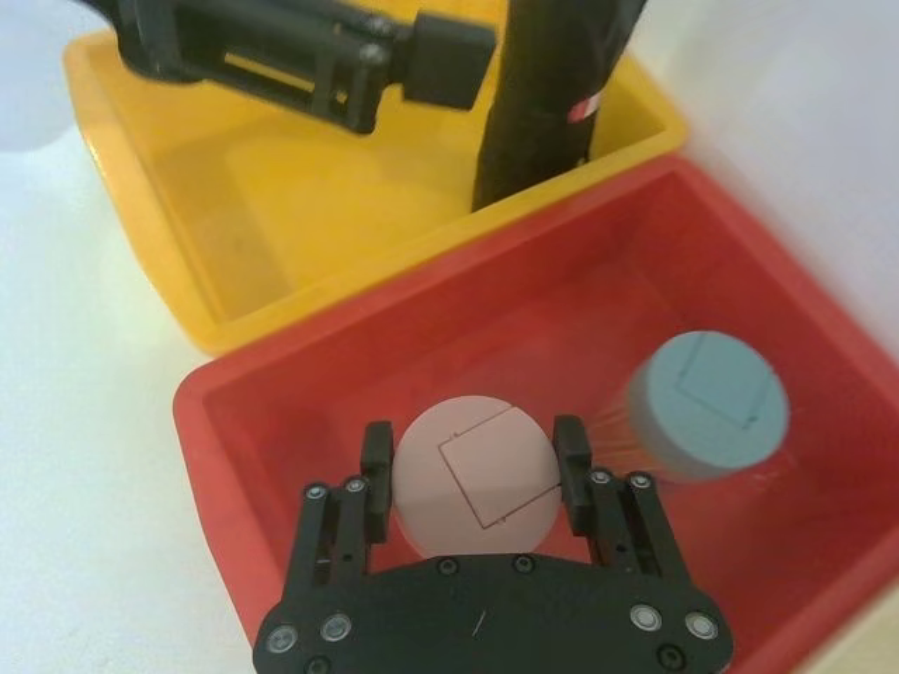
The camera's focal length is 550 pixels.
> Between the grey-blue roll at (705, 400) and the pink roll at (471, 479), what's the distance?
8.5 centimeters
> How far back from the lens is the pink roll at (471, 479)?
16.5 centimeters
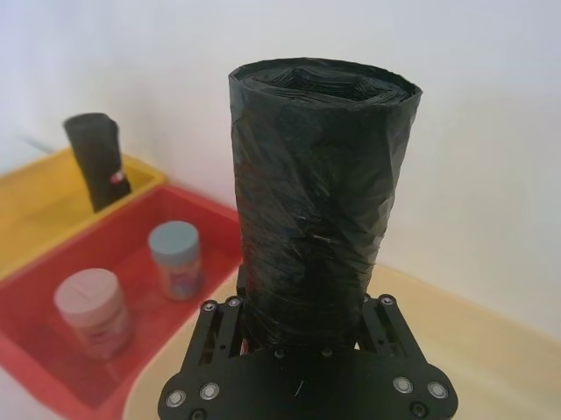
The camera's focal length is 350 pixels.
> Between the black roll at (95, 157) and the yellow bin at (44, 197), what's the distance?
17.6 centimeters
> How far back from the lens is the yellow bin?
49.1 centimeters
